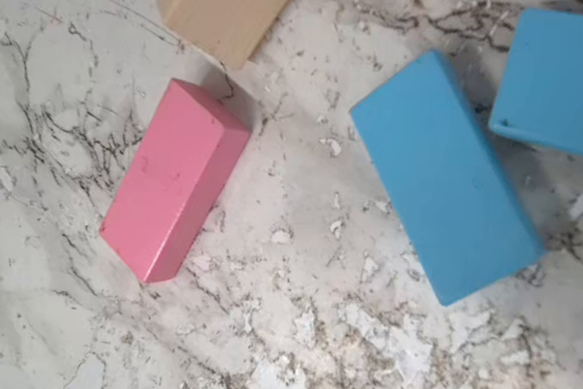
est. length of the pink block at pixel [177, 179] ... 0.068 m
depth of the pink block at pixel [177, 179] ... 0.193 m
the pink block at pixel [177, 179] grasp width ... 0.032 m
